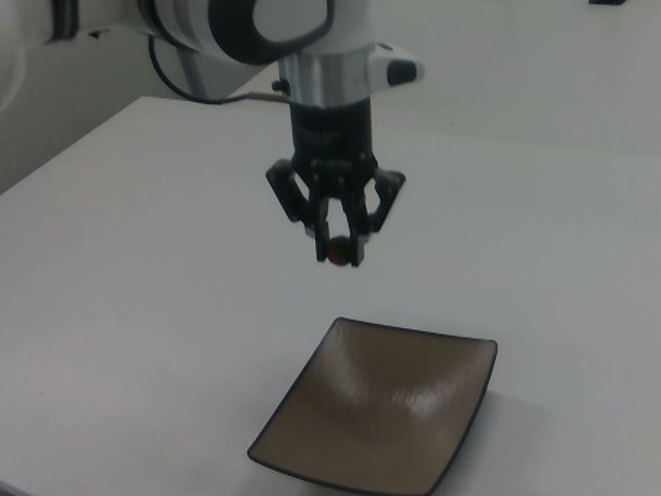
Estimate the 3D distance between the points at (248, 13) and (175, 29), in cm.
7.9
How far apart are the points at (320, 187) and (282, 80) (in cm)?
11.5
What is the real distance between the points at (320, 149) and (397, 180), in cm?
8.0
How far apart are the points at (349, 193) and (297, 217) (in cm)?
6.9
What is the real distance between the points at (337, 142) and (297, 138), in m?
0.040
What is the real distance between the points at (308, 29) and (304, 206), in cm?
23.2
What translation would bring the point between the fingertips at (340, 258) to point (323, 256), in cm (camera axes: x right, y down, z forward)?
-1.7, -0.2, -0.5
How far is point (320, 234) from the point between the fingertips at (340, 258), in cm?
3.6
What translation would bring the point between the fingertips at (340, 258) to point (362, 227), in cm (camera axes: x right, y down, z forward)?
2.4, -3.3, -3.5
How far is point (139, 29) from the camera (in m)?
0.734
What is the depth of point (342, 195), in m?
0.831
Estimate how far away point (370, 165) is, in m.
0.820
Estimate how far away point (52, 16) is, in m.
0.661
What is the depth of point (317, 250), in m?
0.874
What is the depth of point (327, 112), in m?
0.782
